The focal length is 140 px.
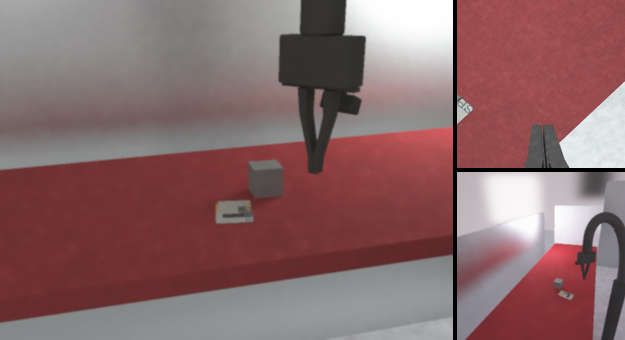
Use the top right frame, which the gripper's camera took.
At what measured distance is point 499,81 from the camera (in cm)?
15.9

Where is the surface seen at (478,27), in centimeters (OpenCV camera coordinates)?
(-6.1, -5.6, 13.7)

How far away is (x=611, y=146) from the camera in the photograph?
1070mm

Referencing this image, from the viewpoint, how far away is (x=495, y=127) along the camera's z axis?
184 mm

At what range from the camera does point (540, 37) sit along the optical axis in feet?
0.470

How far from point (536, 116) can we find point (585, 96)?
6.2 cm

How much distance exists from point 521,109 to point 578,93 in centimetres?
6.9

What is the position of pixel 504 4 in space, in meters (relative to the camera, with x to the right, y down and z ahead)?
(-0.034, -0.073, 0.131)

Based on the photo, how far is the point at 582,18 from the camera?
0.453 ft

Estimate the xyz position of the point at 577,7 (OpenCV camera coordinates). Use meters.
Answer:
(0.034, -0.070, 0.135)

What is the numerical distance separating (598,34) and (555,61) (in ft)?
0.157

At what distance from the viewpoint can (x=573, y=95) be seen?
17.0 centimetres

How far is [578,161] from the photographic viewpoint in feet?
3.680

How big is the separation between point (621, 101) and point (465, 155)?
0.944 meters

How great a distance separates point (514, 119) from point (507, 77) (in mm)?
56

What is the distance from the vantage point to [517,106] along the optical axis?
173 mm

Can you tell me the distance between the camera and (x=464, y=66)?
15.1 centimetres
